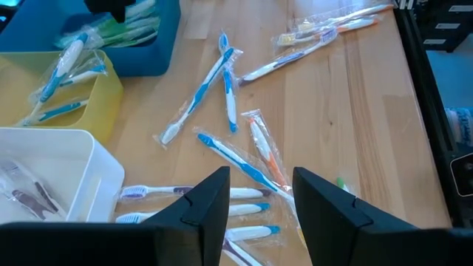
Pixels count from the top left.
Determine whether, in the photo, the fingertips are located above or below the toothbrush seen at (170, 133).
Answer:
below
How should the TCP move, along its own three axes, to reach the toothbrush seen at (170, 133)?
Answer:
4.2 in to the left / 2.2 in down / 8.6 in forward
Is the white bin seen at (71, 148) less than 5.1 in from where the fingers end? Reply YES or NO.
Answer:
NO
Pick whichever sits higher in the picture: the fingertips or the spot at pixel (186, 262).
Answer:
the fingertips
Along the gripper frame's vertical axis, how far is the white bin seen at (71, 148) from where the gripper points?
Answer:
2.4 in down
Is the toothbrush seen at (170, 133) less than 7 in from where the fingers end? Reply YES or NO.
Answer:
NO
